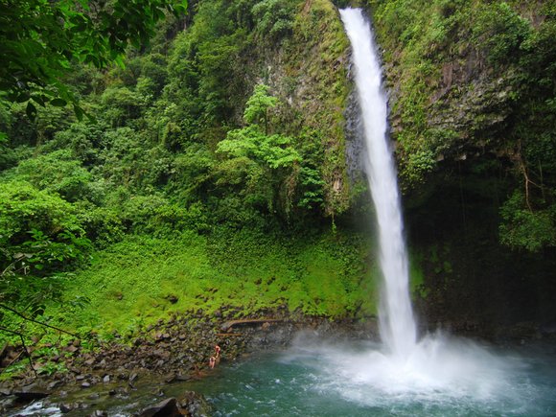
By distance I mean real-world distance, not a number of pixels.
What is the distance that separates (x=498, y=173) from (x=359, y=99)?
432 cm

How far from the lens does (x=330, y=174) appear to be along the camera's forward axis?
1076 centimetres

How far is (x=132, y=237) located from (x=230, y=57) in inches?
343

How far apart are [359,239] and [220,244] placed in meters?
4.78

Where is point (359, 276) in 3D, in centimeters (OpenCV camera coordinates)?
(262, 219, 1097)

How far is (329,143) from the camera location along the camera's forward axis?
36.0 ft

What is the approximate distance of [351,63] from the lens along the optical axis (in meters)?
10.9

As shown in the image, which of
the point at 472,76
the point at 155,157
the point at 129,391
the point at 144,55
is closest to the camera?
the point at 129,391

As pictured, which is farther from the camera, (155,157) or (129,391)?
(155,157)

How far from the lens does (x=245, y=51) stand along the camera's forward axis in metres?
14.6

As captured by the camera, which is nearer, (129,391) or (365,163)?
(129,391)

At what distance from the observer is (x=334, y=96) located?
440 inches

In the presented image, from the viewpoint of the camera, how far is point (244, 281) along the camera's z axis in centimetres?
1094

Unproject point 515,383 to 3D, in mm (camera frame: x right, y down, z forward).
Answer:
(5060, 3749, 7426)

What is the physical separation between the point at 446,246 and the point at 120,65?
10.8 meters

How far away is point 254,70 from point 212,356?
11.2 meters

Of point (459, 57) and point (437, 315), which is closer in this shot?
point (459, 57)

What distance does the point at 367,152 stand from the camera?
33.0ft

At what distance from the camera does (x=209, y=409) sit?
589 cm

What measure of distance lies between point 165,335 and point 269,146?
20.8 ft

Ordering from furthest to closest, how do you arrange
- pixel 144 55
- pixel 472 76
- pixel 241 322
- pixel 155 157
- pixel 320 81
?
pixel 144 55 → pixel 155 157 → pixel 320 81 → pixel 241 322 → pixel 472 76

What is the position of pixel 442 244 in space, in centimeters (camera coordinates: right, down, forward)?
(509, 113, 1069)

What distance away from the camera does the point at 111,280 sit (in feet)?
33.2
